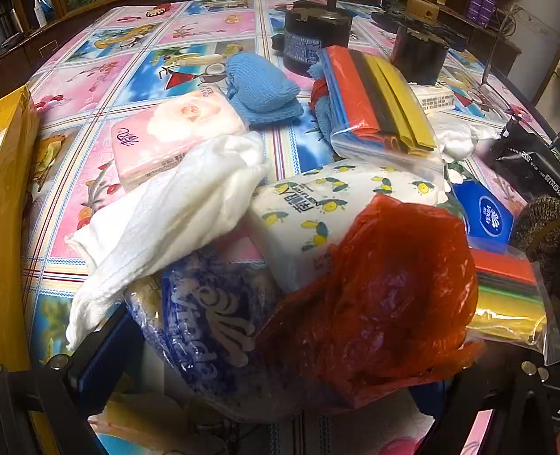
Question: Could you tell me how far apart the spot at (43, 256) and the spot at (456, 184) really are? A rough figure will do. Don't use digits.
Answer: Twenty-four centimetres

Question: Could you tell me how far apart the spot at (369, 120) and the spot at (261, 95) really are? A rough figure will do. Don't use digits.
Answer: Six centimetres

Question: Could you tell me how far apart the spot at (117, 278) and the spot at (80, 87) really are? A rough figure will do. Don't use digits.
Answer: Twenty-eight centimetres

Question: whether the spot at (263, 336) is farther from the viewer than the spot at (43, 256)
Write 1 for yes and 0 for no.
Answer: 0

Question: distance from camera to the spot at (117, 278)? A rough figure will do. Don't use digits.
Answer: Eight centimetres

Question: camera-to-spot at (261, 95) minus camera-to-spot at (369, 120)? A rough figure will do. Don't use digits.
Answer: Two centimetres

